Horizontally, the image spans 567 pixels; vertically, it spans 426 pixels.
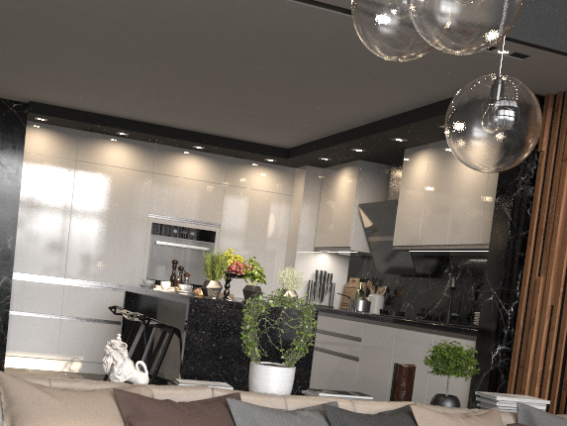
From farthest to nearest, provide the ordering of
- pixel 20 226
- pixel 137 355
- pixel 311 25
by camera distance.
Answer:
pixel 20 226 > pixel 137 355 > pixel 311 25

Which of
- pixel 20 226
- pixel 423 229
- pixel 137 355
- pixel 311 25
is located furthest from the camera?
pixel 20 226

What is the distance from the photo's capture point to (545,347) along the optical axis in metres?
5.13

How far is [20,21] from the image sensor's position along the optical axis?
5397mm

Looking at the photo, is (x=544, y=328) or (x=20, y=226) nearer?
(x=544, y=328)

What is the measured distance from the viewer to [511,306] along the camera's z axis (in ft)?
17.9

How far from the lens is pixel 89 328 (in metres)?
8.39

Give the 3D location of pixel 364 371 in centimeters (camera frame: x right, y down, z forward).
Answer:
(67, 129, 704)

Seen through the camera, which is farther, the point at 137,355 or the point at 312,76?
the point at 137,355

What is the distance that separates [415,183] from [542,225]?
6.15ft

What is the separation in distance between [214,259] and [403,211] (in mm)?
2122

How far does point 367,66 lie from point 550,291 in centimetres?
174

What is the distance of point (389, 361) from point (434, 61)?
8.23 ft

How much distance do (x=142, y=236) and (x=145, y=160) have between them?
727 millimetres

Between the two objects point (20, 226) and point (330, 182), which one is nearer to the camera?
point (20, 226)

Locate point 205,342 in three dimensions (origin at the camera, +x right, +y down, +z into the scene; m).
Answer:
(-0.51, 0.83, 5.55)

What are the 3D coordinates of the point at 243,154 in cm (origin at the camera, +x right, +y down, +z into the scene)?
(-39, -56, 872)

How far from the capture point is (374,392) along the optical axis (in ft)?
22.4

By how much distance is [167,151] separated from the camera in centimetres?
876

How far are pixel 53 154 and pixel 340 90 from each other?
11.2 ft

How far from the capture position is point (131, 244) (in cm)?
858

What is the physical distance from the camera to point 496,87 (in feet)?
7.08

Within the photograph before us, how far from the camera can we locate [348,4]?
4381mm
